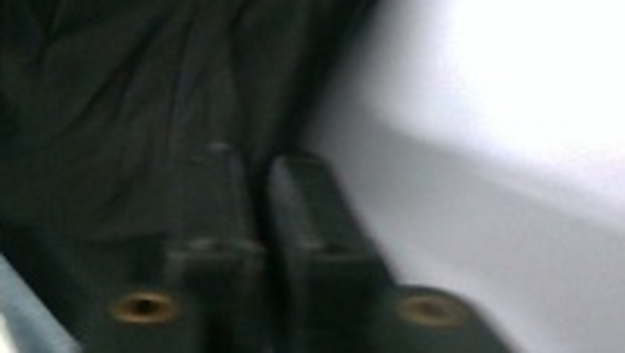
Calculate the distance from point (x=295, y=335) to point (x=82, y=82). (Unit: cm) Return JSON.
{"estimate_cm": 12}

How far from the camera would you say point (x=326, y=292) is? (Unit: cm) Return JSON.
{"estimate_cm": 8}

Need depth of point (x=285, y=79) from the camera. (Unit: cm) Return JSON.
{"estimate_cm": 14}

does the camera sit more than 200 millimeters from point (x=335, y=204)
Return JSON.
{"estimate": false}

